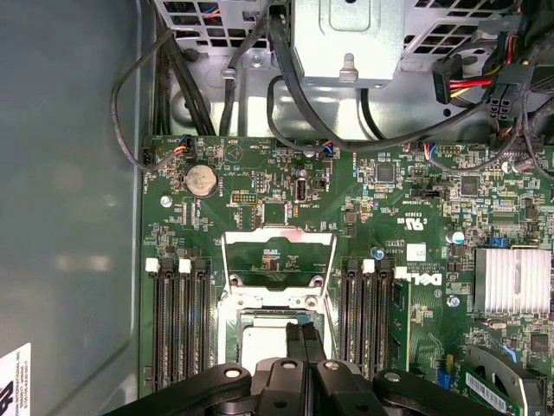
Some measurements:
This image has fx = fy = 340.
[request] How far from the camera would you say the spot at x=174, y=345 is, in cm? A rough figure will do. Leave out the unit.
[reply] 23
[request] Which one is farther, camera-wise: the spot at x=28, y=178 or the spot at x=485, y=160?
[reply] spot at x=485, y=160
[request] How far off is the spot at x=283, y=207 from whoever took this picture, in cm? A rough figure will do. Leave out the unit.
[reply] 23
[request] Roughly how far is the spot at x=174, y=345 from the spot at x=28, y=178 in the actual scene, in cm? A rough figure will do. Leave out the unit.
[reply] 15
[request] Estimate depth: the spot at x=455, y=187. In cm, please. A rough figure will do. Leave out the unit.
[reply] 24
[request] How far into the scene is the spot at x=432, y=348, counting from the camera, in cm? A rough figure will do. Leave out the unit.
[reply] 24
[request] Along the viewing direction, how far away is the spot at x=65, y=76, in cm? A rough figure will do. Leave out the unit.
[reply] 15
